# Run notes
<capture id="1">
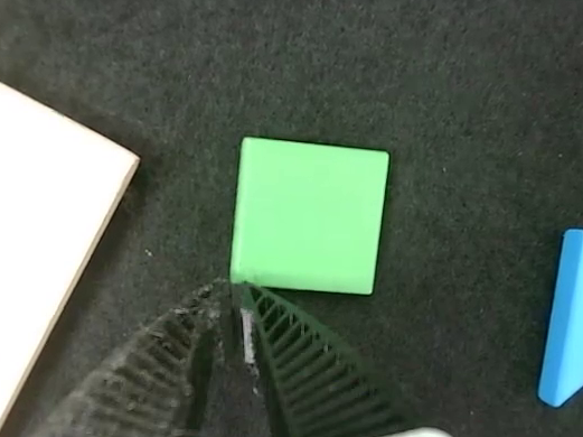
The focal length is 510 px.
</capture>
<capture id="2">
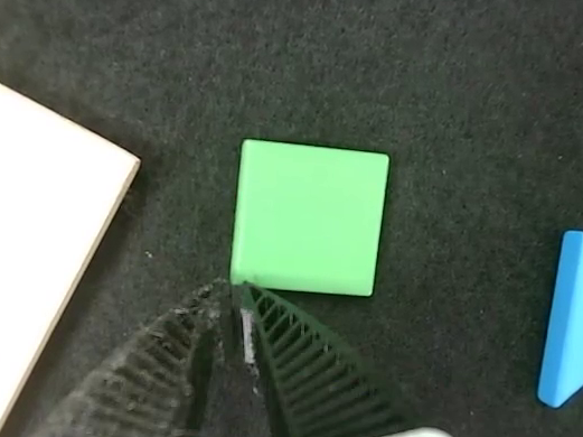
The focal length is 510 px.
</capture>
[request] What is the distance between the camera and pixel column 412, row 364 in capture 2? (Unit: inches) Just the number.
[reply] 5.6
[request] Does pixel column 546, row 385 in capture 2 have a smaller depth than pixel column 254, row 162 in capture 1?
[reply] no
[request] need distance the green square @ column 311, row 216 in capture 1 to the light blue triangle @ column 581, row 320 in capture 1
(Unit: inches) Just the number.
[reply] 3.1
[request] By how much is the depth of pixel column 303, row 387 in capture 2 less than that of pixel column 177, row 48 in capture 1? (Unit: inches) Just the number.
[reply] 1.3
